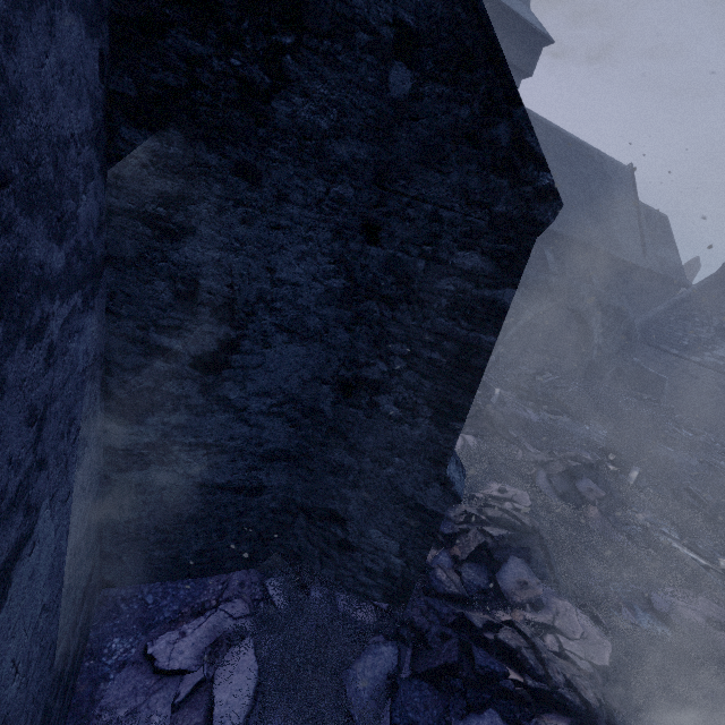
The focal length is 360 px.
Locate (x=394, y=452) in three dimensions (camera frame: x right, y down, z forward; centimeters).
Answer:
(34, 94, 378)

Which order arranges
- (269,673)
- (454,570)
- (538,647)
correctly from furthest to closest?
1. (454,570)
2. (538,647)
3. (269,673)

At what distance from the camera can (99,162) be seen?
7.55 feet

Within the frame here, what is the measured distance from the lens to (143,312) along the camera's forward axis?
2.97 m

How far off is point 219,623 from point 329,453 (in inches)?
84.8

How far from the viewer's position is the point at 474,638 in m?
4.01

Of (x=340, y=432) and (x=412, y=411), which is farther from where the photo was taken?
(x=340, y=432)

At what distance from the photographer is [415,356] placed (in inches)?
137

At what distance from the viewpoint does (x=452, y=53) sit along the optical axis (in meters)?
2.74

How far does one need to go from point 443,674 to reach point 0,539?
13.2 ft

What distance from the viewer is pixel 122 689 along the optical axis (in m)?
3.29

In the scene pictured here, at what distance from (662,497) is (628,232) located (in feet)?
69.1

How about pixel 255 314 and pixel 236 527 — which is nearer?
pixel 255 314

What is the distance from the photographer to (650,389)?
20.2m

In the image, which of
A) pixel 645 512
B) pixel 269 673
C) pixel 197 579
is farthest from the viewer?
pixel 645 512

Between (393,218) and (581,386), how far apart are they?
19.5 metres

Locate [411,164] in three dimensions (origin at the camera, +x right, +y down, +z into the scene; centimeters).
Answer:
(41, -164, 301)

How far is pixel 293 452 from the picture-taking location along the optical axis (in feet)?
13.4

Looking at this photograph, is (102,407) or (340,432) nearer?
(102,407)

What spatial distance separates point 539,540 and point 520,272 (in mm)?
5212

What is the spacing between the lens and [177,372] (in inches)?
129

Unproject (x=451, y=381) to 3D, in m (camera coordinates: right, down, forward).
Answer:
(0.84, 0.18, 3.42)

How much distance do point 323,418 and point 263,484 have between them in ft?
3.54
